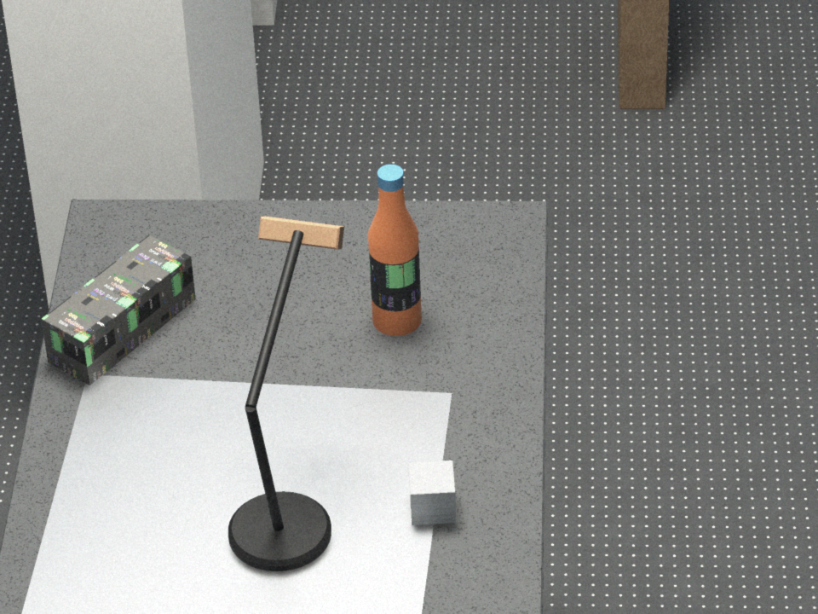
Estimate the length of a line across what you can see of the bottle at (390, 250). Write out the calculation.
Actual size: about 5.9 cm
Opposite edges: (369, 251), (419, 249)
Size in pixels = sqrt((419 - 369)^2 + (251 - 249)^2) = 50 px
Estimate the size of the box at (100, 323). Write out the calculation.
Actual size: about 21.2 cm
Opposite edges: (50, 364), (187, 254)
Size in pixels = sqrt((187 - 50)^2 + (364 - 254)^2) = 176 px
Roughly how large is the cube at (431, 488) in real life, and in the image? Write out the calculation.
Actual size: about 6.9 cm
Opposite edges: (430, 461), (433, 523)
Size in pixels = sqrt((433 - 430)^2 + (523 - 461)^2) = 62 px
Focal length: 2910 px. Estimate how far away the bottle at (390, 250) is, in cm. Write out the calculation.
Depth = focal length * actual size / size in pixels = 2910 * 5.9 / 50 = 343.4 cm
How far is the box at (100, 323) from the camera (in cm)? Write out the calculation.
Depth = focal length * actual size / size in pixels = 2910 * 21.2 / 176 = 350.5 cm
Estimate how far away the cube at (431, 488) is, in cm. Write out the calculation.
Depth = focal length * actual size / size in pixels = 2910 * 6.9 / 62 = 323.9 cm
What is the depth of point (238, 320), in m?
3.558
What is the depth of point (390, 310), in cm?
350.1
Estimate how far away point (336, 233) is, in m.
3.167
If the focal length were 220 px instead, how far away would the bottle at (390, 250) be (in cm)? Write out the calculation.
Depth = focal length * actual size / size in pixels = 220 * 5.9 / 50 = 26.0 cm
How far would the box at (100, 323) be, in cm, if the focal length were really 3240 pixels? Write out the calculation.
Depth = focal length * actual size / size in pixels = 3240 * 21.2 / 176 = 390.3 cm
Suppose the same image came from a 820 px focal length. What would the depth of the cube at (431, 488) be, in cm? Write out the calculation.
Depth = focal length * actual size / size in pixels = 820 * 6.9 / 62 = 91.3 cm
